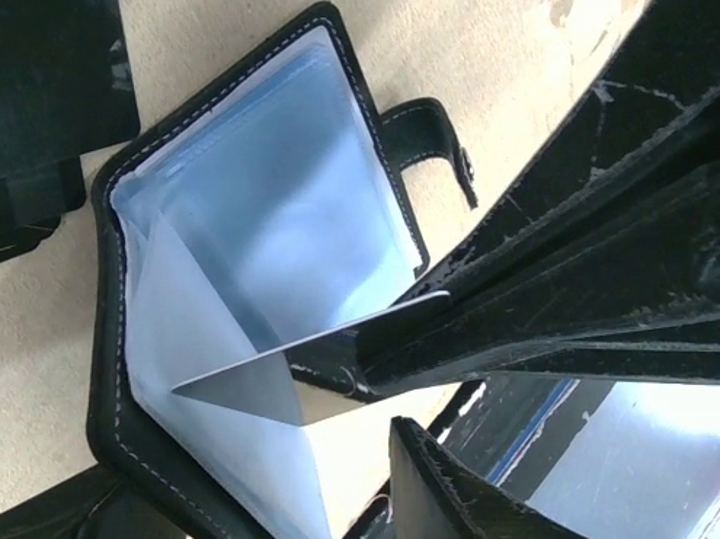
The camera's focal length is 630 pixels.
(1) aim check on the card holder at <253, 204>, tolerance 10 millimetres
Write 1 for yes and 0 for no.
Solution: 0
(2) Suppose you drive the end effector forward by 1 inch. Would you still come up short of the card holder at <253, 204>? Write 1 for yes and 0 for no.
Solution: 1
